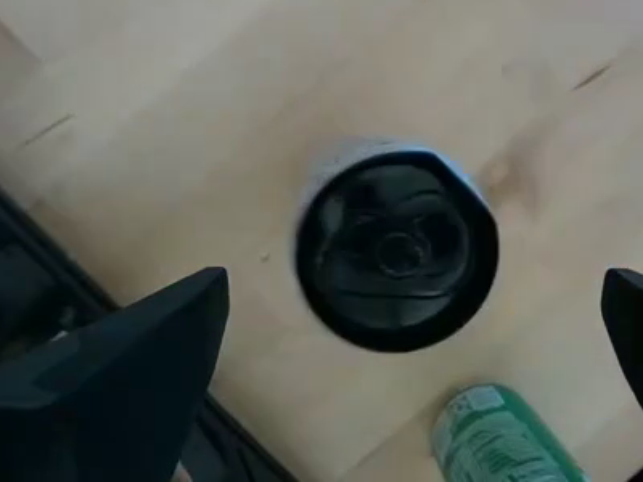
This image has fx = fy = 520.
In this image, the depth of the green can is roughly 27 cm.
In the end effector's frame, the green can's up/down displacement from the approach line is 16 cm down.
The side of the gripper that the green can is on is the right.
